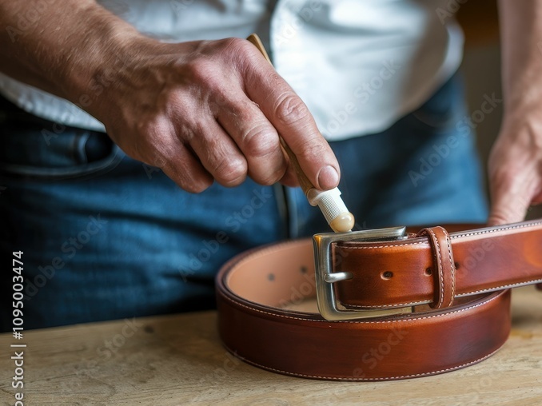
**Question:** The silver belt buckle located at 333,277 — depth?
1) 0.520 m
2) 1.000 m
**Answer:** 1

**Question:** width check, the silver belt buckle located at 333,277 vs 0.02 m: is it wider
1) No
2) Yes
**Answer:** 2

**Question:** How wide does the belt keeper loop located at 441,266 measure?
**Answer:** 0.010 m

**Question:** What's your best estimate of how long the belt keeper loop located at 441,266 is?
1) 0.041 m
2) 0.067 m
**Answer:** 1

